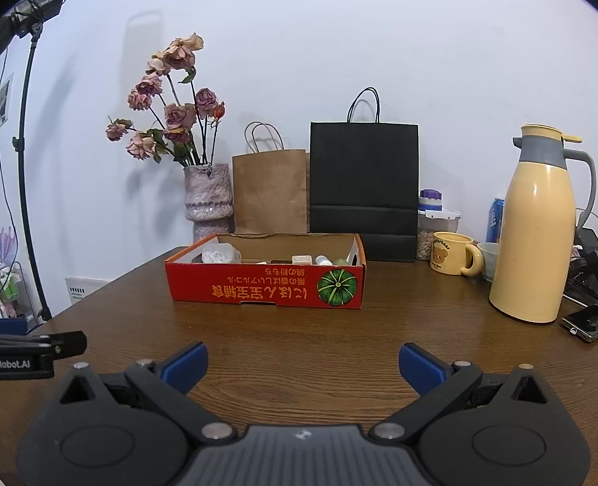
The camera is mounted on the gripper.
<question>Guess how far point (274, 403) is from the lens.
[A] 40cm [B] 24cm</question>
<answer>B</answer>
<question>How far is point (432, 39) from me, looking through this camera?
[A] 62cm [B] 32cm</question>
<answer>A</answer>
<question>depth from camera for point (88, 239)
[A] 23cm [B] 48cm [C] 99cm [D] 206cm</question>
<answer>C</answer>
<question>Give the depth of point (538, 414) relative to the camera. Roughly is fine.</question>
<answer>4cm.</answer>
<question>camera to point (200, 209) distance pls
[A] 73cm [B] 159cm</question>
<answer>A</answer>
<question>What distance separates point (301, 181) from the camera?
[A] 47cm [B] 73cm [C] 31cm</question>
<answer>B</answer>
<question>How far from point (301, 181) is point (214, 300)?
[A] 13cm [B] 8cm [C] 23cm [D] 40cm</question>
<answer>D</answer>
